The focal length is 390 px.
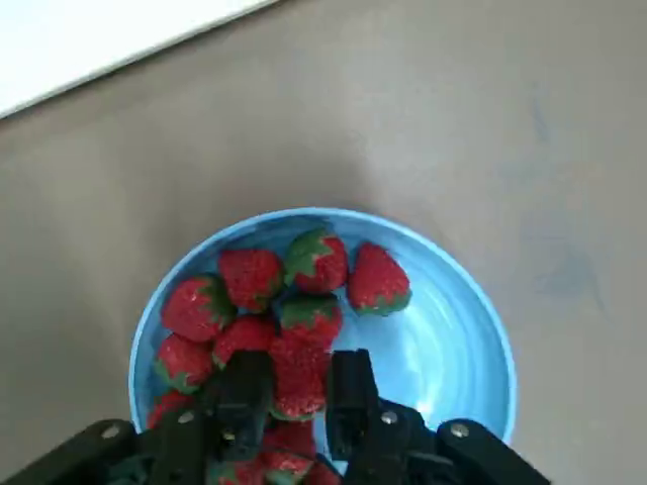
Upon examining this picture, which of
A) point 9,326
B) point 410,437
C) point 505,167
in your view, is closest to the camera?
point 410,437

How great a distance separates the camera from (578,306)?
0.210 m

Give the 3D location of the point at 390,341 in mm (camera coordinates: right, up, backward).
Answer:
(35, -51, -212)

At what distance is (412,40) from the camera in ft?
0.628

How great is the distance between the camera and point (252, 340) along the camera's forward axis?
191 millimetres

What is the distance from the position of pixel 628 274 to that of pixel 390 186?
0.136 meters

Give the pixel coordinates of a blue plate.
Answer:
(445, 345)

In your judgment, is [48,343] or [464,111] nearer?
[464,111]

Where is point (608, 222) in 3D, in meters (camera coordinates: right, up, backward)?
(0.147, 0.013, -0.202)

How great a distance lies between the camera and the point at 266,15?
0.192m

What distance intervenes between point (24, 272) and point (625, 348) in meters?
0.338

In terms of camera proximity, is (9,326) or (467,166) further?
(9,326)

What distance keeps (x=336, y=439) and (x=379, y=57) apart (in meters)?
0.172

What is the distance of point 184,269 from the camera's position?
7.50 inches

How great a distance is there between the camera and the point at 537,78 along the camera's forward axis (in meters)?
0.192

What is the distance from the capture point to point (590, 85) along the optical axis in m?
0.192

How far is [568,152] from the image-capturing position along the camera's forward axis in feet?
0.647

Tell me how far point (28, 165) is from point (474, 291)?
24.0cm
